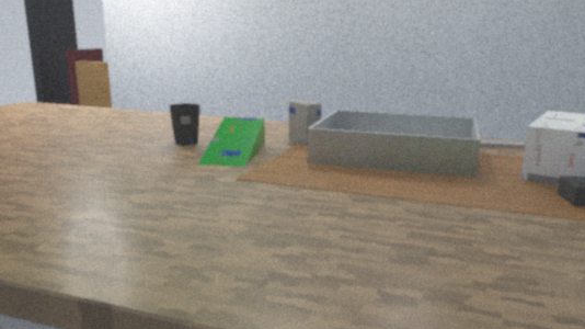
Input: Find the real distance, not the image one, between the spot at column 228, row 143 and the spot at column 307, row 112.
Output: About 13.7 centimeters
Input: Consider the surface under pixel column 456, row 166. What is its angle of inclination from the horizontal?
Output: About 90 degrees
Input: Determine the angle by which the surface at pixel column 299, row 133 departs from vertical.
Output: About 0 degrees
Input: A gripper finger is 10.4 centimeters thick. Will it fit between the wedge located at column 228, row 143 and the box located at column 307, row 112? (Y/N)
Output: N
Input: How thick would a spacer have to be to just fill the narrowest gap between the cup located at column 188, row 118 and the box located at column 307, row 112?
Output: About 14.0 centimeters
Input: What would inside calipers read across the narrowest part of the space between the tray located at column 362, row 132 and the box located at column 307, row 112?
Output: About 1.3 centimeters
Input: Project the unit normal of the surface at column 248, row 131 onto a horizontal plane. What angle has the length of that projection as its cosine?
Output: About 73 degrees
